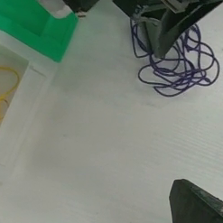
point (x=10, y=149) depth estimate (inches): 14
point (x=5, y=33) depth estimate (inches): 12
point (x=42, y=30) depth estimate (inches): 14
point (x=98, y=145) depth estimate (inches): 15
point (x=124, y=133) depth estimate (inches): 15
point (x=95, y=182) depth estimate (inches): 15
